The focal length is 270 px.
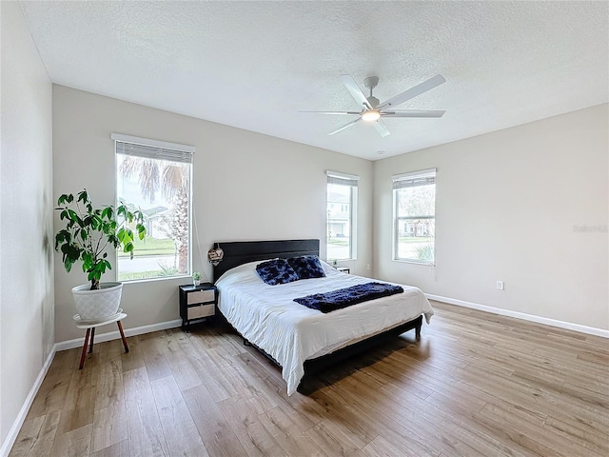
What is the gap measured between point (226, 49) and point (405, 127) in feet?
8.77

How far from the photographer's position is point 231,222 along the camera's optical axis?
4.00 metres

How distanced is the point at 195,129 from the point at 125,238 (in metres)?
1.73

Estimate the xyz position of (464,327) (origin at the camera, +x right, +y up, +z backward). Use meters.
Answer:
(2.10, -1.31, -3.54)

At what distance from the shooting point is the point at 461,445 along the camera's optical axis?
166 cm

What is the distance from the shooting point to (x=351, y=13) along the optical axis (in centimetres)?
187

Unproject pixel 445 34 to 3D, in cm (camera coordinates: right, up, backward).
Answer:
(108, 148, -206)

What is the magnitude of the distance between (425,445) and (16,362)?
2.67 metres

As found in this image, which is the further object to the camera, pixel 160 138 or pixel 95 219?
pixel 160 138

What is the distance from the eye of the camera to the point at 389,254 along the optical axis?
18.4 ft

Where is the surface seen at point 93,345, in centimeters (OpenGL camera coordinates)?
(-229, -127, -293)

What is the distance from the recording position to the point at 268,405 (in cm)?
203

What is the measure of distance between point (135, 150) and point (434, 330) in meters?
4.35

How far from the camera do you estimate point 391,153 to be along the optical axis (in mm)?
5375

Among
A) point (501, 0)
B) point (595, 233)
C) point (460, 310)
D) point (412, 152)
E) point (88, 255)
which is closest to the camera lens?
point (501, 0)

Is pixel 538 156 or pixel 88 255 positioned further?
pixel 538 156

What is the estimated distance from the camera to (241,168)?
4.09 meters

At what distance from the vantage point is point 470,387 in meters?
2.26

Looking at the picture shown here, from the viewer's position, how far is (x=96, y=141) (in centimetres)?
305

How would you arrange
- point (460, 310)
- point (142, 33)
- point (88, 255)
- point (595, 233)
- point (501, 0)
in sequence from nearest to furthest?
1. point (501, 0)
2. point (142, 33)
3. point (88, 255)
4. point (595, 233)
5. point (460, 310)

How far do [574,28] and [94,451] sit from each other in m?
4.27

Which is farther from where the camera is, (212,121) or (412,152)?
(412,152)

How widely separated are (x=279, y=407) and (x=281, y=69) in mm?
2849
